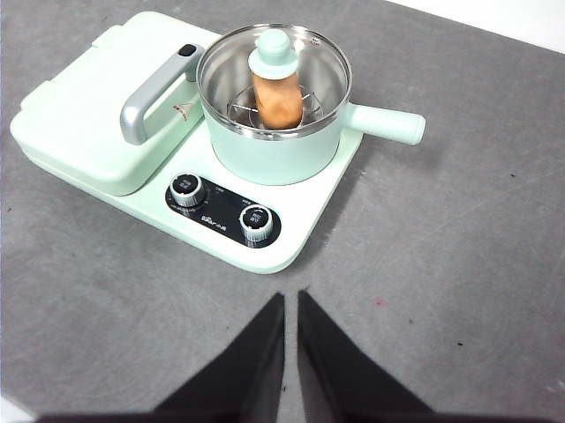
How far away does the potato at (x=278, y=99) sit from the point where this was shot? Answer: 40.3cm, roughly.
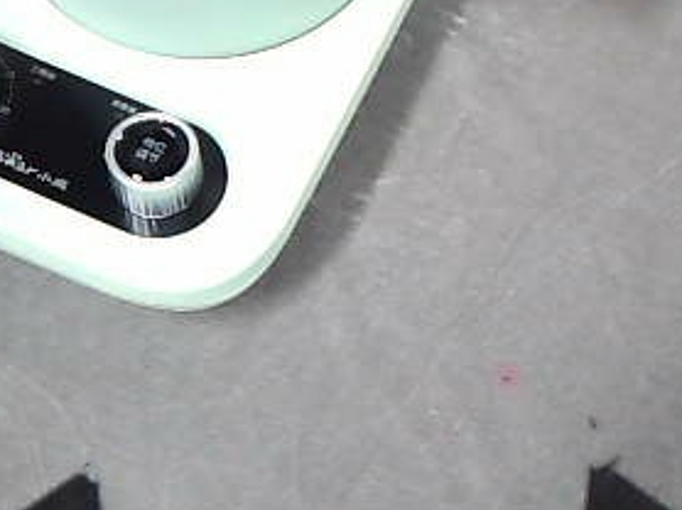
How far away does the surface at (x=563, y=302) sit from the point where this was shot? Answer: 45.2cm, roughly.
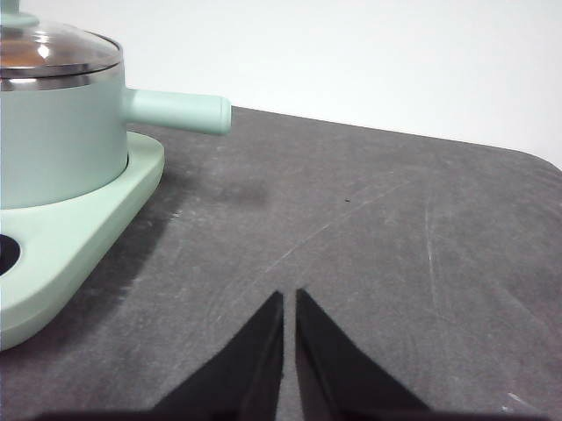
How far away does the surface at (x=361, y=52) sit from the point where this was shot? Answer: 65.2cm, roughly.
